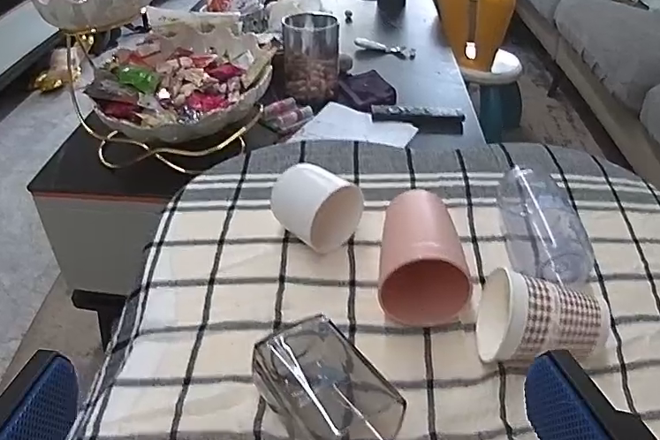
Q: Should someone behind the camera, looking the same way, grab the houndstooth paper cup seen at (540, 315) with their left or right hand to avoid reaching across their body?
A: Right
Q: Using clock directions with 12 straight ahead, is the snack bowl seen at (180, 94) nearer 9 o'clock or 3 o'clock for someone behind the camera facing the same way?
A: 9 o'clock
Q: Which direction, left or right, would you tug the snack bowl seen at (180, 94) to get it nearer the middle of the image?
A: Right
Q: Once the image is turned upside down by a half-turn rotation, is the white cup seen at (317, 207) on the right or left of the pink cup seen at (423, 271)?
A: Right
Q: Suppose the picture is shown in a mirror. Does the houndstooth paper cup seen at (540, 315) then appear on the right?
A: No
